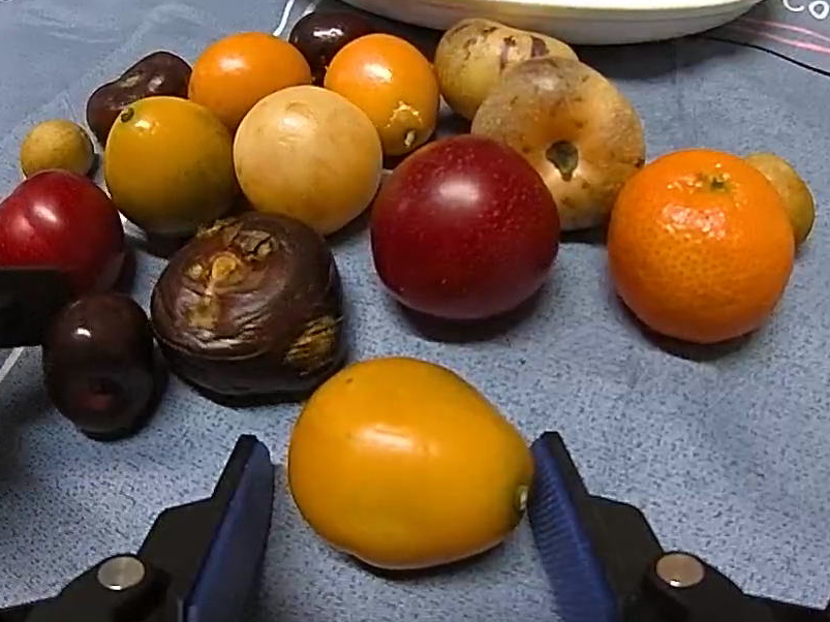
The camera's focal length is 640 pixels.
the orange at 699,242 depth (inches)	4.8
the yellow fruit at 406,470_width (inches)	1.6
width across the dark wrinkled fruit at 245,307 (inches)	1.6
the yellow fruit at 406,470/the dark wrinkled fruit at 245,307 farther from lens	dark wrinkled fruit
